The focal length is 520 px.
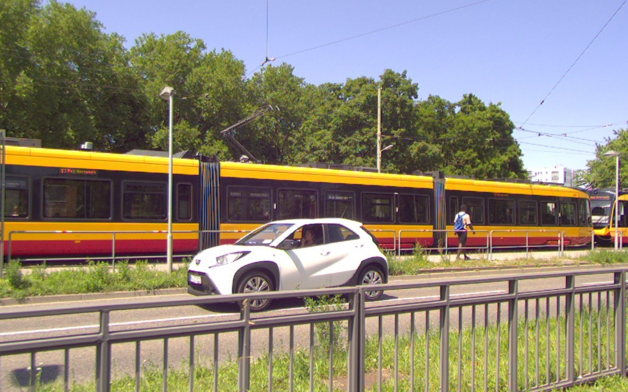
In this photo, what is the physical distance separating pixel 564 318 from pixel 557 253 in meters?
13.8

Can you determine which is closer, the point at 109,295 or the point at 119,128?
the point at 109,295

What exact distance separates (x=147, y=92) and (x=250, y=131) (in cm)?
1302

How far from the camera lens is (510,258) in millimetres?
16854

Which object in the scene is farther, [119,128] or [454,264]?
[119,128]

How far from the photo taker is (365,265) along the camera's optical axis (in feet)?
31.9

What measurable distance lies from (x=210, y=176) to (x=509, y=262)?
33.5 ft

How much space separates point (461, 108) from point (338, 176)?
51331mm

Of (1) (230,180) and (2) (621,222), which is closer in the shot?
(1) (230,180)

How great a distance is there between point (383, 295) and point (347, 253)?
1135 mm

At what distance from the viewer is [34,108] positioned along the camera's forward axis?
1819 inches

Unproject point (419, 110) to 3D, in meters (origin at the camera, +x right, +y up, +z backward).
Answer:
(11.40, 8.95, -57.37)

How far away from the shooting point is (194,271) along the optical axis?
852 cm

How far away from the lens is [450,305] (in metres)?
8.71

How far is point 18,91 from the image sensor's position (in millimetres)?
42883

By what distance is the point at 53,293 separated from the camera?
30.4ft

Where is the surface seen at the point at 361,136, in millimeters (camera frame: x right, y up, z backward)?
(4418, 5327, -48784)

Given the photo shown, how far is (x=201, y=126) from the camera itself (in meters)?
69.2

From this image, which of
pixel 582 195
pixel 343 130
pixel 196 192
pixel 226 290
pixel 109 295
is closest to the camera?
pixel 226 290

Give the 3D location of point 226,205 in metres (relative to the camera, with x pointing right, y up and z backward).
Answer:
(-3.07, -0.32, -18.03)

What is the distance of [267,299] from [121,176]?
9.03m

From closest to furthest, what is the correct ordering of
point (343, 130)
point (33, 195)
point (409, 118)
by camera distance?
point (33, 195) → point (343, 130) → point (409, 118)

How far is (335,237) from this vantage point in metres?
9.42
